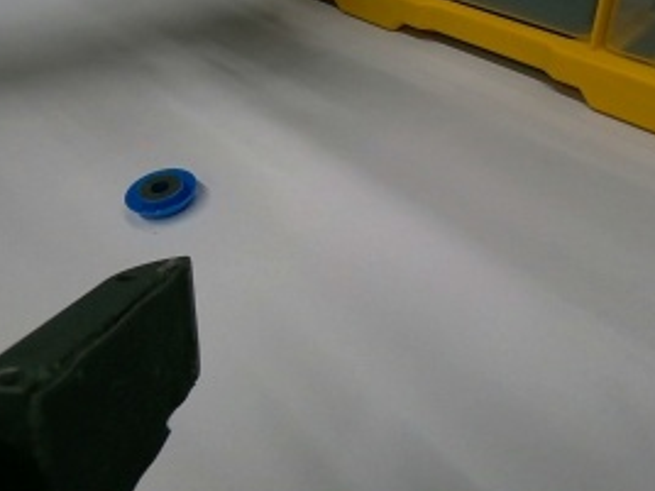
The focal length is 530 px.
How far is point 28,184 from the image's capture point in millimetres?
259

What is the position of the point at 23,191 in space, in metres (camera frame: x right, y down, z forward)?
(-0.134, -0.024, 0.255)

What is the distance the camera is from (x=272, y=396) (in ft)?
0.544

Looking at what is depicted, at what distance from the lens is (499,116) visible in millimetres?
254

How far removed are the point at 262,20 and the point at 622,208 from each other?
0.869ft

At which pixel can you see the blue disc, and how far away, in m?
(162, 191), 0.236 m

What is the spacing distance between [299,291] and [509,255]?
0.078 m

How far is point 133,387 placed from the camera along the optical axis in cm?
7.7

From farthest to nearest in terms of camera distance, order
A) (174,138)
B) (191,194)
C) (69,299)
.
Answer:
(174,138)
(191,194)
(69,299)

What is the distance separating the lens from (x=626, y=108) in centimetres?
23.3

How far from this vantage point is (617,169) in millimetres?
215

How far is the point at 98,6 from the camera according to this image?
407mm

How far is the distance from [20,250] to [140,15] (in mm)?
226

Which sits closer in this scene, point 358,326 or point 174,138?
point 358,326

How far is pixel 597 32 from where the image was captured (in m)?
0.235

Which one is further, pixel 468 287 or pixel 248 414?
pixel 468 287

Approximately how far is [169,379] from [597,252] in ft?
0.524

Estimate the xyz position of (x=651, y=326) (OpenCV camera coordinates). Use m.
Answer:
(0.106, 0.027, 0.161)
